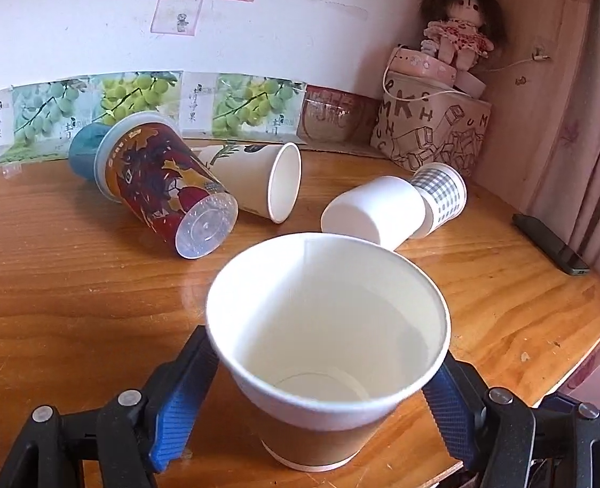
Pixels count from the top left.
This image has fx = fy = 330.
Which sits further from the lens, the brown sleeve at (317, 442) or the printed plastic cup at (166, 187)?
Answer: the printed plastic cup
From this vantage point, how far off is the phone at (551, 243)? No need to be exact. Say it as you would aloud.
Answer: thirty-eight centimetres
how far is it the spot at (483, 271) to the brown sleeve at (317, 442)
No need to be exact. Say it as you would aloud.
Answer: twenty-eight centimetres
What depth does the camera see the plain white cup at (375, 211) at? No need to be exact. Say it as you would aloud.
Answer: twenty-four centimetres
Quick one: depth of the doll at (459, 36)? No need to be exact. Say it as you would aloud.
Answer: forty-six centimetres
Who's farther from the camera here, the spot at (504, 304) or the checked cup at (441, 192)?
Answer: the checked cup at (441, 192)
